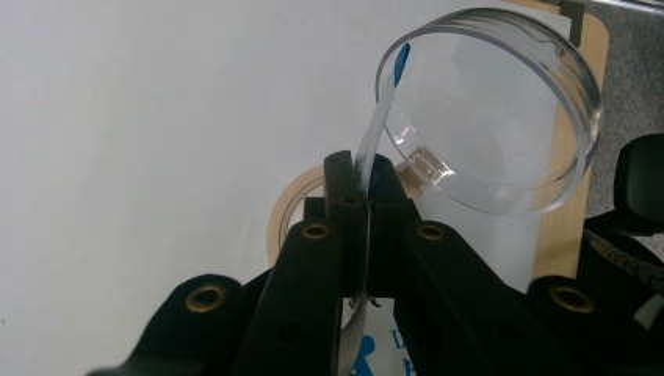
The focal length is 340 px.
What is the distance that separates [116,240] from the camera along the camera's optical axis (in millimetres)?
260

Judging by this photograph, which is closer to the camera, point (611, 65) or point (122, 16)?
point (122, 16)

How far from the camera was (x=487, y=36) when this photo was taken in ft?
0.30

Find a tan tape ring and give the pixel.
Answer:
(285, 209)

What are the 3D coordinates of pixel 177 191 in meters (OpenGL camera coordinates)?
(-0.122, -0.003, -0.268)

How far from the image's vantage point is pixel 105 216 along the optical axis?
0.864ft

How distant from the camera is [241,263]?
0.26m

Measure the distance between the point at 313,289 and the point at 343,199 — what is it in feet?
0.11

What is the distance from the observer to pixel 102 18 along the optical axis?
29.5 cm

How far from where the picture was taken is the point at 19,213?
26.3 cm

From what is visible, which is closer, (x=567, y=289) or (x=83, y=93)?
(x=567, y=289)

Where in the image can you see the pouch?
(384, 102)

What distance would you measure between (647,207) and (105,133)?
0.49 meters

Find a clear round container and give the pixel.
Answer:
(503, 118)

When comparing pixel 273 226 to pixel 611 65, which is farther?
pixel 611 65

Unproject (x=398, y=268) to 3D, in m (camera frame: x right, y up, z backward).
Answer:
(0.017, -0.020, -0.084)

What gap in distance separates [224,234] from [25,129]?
0.19 meters

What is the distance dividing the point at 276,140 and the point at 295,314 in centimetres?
23.2

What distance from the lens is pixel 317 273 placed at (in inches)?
2.58

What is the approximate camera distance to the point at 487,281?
63mm
